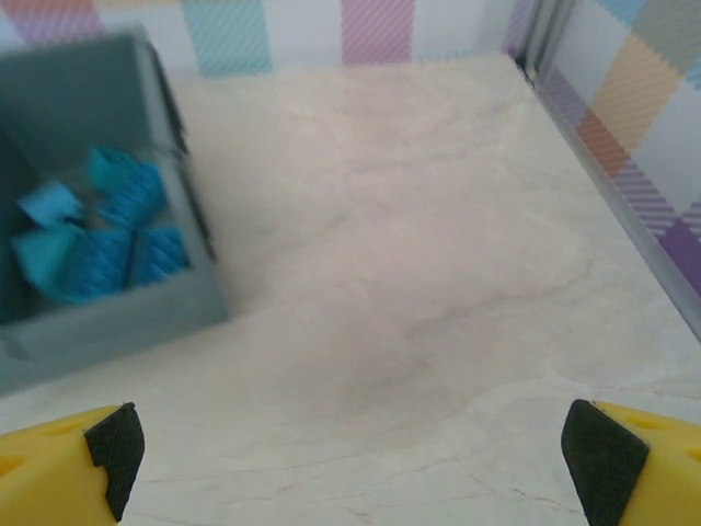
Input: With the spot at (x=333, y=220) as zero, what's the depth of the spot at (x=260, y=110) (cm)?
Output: 10
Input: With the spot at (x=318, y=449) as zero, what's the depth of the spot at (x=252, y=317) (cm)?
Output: 6
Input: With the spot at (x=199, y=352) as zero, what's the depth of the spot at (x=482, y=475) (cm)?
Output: -5
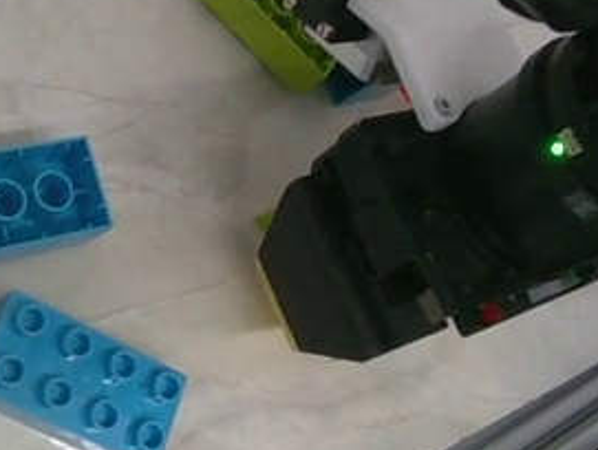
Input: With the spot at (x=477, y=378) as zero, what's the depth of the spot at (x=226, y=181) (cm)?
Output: -5
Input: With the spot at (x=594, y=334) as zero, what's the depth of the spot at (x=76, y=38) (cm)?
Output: -13
